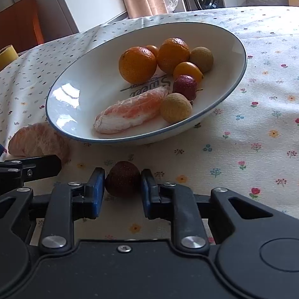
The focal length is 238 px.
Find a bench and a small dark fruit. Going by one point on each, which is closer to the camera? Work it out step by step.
Bench: pixel (292, 129), depth ≈ 15.1 cm
Small dark fruit: pixel (123, 178), depth ≈ 12.9 cm
Comparison: 12.9 < 15.1
Answer: small dark fruit
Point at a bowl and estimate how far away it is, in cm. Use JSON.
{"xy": [86, 129], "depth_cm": 22.2}
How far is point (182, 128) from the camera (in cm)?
15.9
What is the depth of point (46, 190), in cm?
19.6
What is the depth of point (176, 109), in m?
0.182
